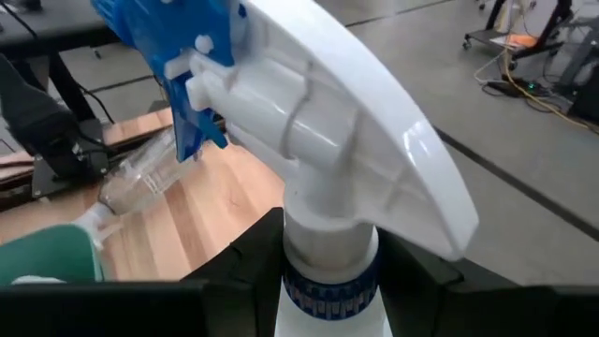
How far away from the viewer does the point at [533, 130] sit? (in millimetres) Roughly 2113 mm from the viewpoint.
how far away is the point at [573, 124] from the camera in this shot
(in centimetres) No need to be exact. Somewhere near 214 cm.
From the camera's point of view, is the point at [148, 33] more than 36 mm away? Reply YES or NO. YES
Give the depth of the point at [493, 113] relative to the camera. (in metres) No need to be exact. It's roughly 2.27 m from the lens.
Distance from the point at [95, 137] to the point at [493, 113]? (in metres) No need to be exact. About 2.53 m apart.
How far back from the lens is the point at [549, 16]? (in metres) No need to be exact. Roughly 2.74 m.
